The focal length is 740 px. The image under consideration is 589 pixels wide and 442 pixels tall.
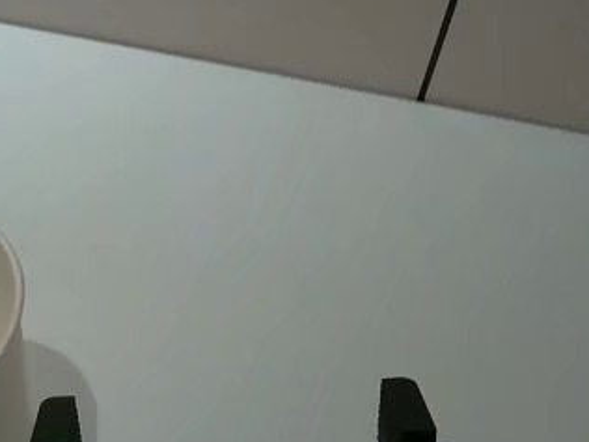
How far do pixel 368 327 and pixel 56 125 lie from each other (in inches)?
8.74

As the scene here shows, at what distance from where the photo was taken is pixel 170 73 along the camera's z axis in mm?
480

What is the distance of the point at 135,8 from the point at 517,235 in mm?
274

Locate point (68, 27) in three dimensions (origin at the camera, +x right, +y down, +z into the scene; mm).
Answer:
(-154, -132, 482)

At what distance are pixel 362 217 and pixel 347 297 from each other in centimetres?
5.6

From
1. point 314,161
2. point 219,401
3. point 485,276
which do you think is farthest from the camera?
point 314,161

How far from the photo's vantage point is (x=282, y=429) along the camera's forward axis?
0.345 metres

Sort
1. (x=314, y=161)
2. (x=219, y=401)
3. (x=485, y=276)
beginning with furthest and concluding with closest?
(x=314, y=161), (x=485, y=276), (x=219, y=401)

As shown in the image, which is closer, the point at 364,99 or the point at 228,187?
the point at 228,187

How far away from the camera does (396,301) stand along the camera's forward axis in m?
0.398

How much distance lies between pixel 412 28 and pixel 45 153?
232 millimetres

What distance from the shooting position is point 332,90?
485 millimetres

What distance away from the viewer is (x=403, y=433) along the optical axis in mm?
161

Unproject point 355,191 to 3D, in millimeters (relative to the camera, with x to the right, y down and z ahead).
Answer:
(35, -18, 441)

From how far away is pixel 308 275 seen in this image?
399 millimetres

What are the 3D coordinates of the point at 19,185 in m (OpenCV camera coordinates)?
(-0.158, -0.020, 0.408)

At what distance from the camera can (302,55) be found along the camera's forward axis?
1.551 ft

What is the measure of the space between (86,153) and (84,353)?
13.3 centimetres

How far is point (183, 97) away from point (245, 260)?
0.429 feet

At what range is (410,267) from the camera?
41.3cm

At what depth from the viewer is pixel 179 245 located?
398 mm

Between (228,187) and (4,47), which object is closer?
(228,187)

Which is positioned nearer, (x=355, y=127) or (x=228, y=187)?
(x=228, y=187)
